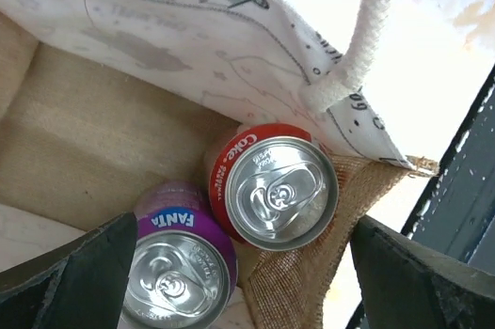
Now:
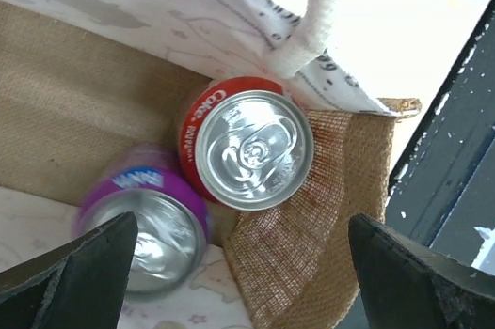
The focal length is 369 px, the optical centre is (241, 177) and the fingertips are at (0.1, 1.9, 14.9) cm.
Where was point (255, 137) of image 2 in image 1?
[283, 180]
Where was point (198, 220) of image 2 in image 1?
[224, 260]
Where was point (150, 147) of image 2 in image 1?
[179, 184]
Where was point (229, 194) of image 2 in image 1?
[254, 233]
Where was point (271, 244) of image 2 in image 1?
[286, 286]
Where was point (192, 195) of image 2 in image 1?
[219, 234]
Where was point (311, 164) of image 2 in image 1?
[334, 211]
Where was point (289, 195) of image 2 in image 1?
[310, 239]
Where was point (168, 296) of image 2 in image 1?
out of view
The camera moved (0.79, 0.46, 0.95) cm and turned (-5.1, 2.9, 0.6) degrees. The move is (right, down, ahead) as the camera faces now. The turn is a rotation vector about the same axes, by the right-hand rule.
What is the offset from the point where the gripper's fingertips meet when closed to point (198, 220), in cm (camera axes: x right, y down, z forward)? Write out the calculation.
In image 1: (224, 260)
Lens distortion: small
With the camera's turn undone = (224, 260) rotated by (5.1, -2.9, -0.6) degrees = (206, 227)
Shift in x = 206 - 198 = 8 px, too small to triangulate
Depth by eye ≈ 16.8 cm
Right of the camera = (x - centre x) · depth / focal length = (198 - 241) · 16.8 / 369 = -2.0 cm
Down from the camera = (y - centre y) · depth / focal length = (220 - 177) · 16.8 / 369 = 2.0 cm
Offset = (right, down, depth) - fingertips = (-2.0, 2.0, 16.8) - (0.1, 1.9, 14.9) = (-2.1, 0.1, 1.9) cm
Between the fingers? maybe
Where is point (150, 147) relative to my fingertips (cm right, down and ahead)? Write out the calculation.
In image 1: (179, 184)
Lens distortion: small
With the camera's turn undone = (179, 184) rotated by (5.1, -2.9, -0.6) degrees = (159, 152)
Shift in x = 159 - 150 = 9 px, too small to triangulate
Depth by eye ≈ 24.0 cm
Right of the camera = (x - centre x) · depth / focal length = (150 - 241) · 24.0 / 369 = -5.9 cm
Down from the camera = (y - centre y) · depth / focal length = (147 - 177) · 24.0 / 369 = -2.0 cm
Offset = (right, down, depth) - fingertips = (-5.9, -2.0, 24.0) - (0.1, 1.9, 14.9) = (-6.0, -3.9, 9.1) cm
Between the fingers? no
